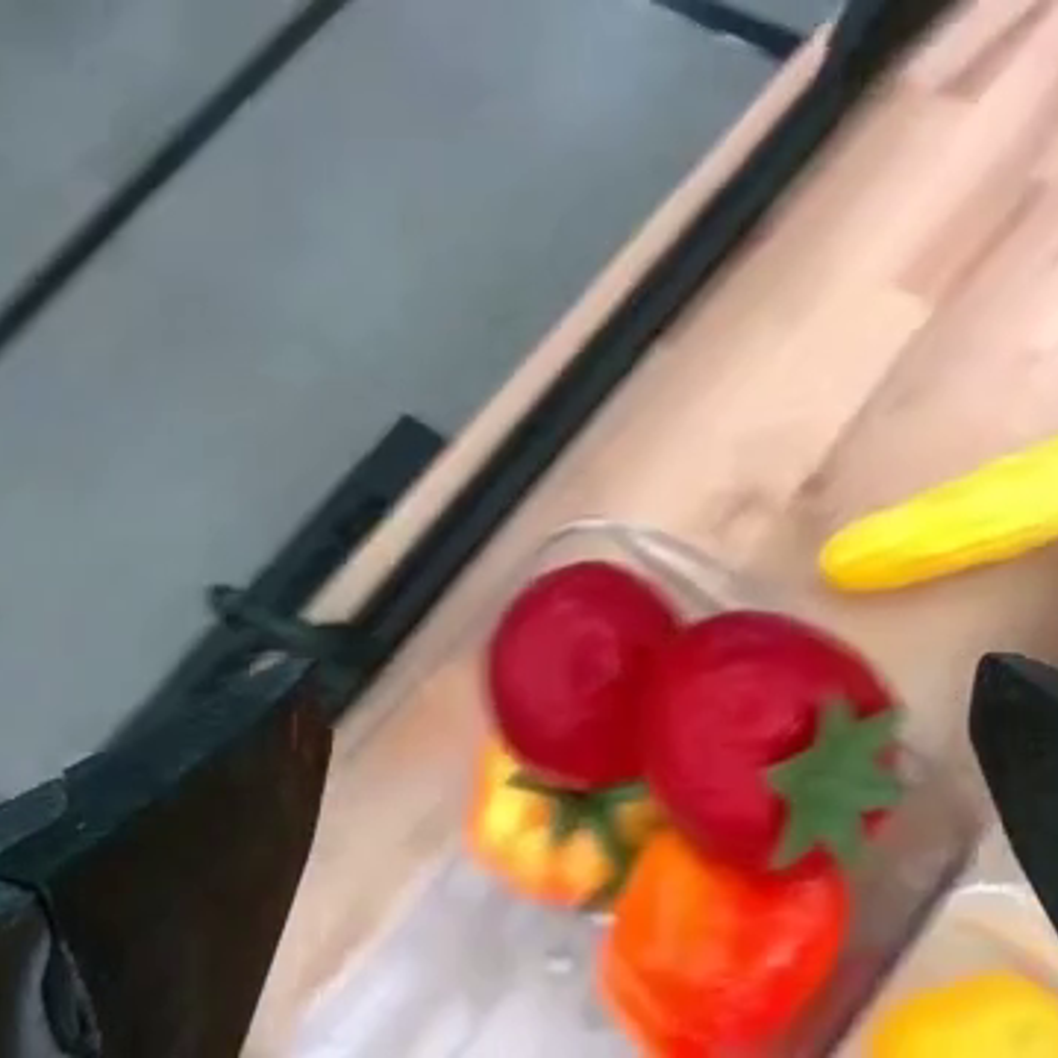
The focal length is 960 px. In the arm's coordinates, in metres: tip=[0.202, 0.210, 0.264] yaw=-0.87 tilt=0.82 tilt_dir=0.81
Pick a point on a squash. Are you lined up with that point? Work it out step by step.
Squash: pixel (977, 506)
Spot straight below the gripper: (679, 882)
Error right in the image ≈ 0.119 m
Error up in the image ≈ 0.139 m
Image right, in the arm's axes = (cos(yaw), sin(yaw)) = (cos(-0.87), sin(-0.87)) = (0.645, -0.764)
Image up, in the arm's axes = (-sin(yaw), cos(yaw)) = (0.764, 0.645)
Move = error right × image right + error up × image up = 0.119 × (0.645, -0.764) + 0.139 × (0.764, 0.645) = (0.183, -0.001) m
New position = tip + move = (0.202, 0.210) + (0.183, -0.001) = (0.385, 0.209) m
Distance to move = √(0.183² + (-0.001)²) = 0.183 m
Lined up (within 0.02 m)? 0.183 ≥ 0.02, so no
